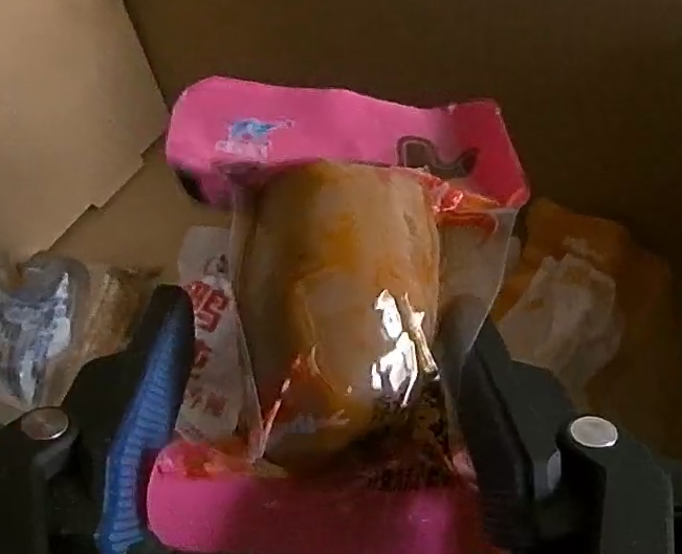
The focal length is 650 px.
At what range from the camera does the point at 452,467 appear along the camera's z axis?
103 millimetres

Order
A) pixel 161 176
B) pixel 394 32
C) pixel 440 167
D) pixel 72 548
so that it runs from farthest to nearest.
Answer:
pixel 161 176 > pixel 394 32 > pixel 440 167 > pixel 72 548

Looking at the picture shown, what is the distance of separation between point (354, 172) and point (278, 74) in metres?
0.18

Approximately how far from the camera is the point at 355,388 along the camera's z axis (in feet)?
0.33

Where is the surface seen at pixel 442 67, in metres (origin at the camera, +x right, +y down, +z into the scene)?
(0.040, -0.080, 0.240)

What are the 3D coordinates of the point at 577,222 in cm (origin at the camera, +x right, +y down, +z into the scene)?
(9.8, -2.0, 25.5)

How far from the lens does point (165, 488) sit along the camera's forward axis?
0.09m

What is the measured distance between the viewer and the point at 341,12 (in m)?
0.24

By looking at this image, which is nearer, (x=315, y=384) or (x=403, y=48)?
(x=315, y=384)

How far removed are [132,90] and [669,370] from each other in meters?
0.27

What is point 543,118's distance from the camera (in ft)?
0.78

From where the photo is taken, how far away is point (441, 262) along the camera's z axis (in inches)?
4.75

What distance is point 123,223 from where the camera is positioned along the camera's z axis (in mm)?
293

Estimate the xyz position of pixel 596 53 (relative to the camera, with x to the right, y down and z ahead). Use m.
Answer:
(0.092, -0.076, 0.208)

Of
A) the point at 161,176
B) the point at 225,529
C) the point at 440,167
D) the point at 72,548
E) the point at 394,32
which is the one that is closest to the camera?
the point at 72,548

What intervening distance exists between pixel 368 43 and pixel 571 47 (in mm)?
82

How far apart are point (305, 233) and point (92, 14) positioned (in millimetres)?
223

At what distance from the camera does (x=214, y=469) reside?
9.6 cm

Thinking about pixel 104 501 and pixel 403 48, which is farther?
pixel 403 48

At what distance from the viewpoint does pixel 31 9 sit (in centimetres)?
23.8

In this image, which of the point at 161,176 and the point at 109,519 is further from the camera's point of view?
the point at 161,176

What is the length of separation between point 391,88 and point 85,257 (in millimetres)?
156
